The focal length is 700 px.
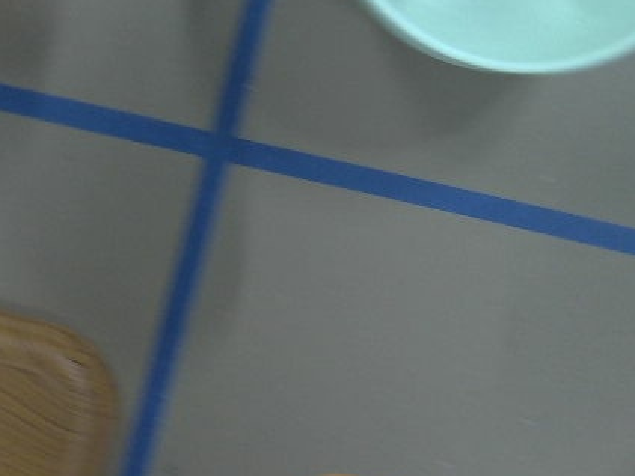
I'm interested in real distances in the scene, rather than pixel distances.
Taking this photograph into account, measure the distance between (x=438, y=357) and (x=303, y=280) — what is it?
6.0cm

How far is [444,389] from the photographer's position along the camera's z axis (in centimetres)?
27.4

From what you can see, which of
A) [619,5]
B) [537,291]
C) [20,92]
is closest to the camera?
[619,5]

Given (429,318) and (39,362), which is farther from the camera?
(429,318)

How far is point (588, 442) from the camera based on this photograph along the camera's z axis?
11.01 inches

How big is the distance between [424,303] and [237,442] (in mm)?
88

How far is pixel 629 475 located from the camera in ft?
0.921

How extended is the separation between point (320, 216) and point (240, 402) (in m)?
0.077

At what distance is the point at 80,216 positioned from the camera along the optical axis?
258 millimetres

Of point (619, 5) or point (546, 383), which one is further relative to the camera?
point (546, 383)

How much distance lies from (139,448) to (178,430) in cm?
1.6

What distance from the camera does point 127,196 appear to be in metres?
0.259

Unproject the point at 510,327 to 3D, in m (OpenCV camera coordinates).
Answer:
(0.074, 0.034, 0.275)

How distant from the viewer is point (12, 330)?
0.811 feet

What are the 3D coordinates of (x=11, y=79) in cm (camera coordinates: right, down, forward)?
(-11.4, -5.9, 25.3)

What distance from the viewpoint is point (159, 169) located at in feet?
0.851

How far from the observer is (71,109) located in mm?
255

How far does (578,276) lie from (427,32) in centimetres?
12.2

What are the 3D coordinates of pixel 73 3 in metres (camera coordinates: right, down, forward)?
(-0.091, -0.087, 0.253)

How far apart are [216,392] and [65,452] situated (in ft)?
0.186

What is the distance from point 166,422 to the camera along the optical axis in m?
0.265

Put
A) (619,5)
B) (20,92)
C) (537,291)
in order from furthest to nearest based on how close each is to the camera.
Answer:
1. (537,291)
2. (20,92)
3. (619,5)
